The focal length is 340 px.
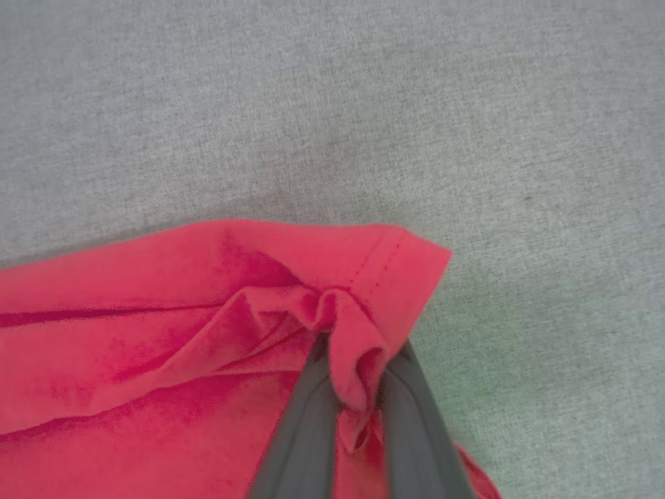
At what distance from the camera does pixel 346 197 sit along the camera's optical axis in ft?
0.518

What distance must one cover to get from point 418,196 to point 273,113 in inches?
3.14

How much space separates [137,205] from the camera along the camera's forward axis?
0.553ft

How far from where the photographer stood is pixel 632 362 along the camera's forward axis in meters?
0.136

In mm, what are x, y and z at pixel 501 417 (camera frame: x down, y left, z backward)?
(70, -71, -139)

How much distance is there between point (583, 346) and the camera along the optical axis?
0.140 m

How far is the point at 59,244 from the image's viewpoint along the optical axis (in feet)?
0.560

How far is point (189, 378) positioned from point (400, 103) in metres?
0.148

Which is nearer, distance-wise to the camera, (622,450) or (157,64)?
(622,450)

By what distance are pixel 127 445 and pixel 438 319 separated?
0.434 ft

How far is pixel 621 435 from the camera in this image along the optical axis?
0.437 feet

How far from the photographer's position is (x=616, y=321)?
0.459 ft

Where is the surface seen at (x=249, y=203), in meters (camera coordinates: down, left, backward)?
(-0.021, 0.038, -0.162)

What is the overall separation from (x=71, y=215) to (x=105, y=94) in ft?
0.209

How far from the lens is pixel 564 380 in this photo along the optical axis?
139mm
